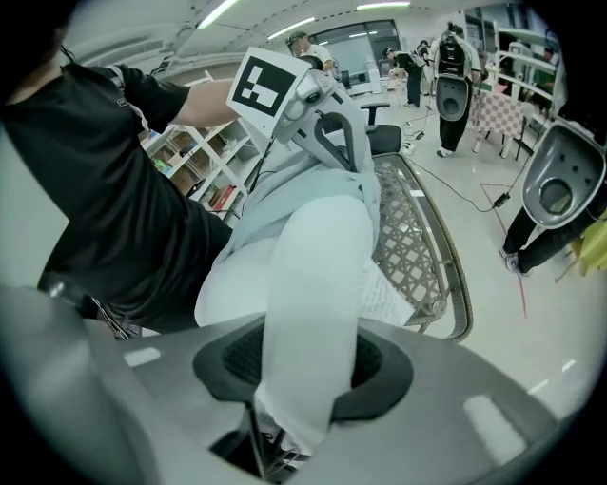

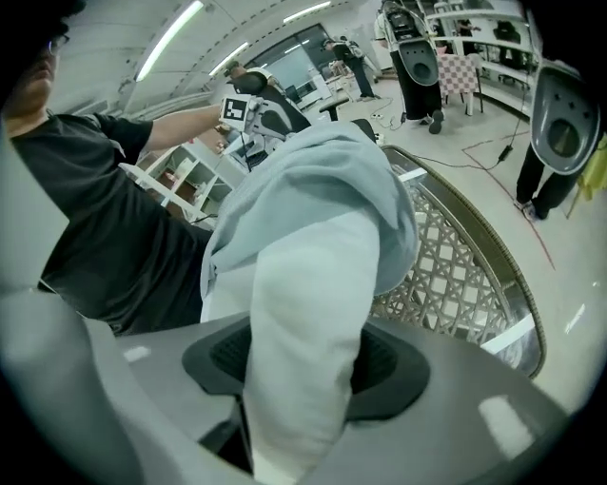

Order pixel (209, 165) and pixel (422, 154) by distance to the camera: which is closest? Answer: pixel (422, 154)
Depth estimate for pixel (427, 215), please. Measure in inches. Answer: 9.6 inches
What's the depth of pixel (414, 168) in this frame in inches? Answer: 11.6 inches
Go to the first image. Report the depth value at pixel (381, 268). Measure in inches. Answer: 11.9 inches
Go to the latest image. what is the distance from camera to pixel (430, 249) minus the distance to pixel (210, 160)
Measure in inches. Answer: -76.8 inches
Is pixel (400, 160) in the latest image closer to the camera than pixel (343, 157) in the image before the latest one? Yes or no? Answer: no
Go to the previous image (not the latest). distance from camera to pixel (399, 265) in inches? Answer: 11.3 inches
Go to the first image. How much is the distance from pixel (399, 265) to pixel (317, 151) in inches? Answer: 11.3 inches
